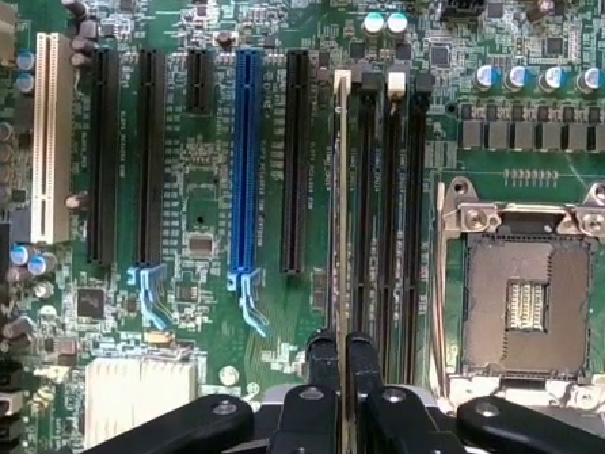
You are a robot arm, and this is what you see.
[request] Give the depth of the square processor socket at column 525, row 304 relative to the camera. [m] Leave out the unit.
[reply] 0.216
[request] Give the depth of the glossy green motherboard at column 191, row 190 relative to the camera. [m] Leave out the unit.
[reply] 0.227
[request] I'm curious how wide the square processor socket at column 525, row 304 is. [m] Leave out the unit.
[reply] 0.048
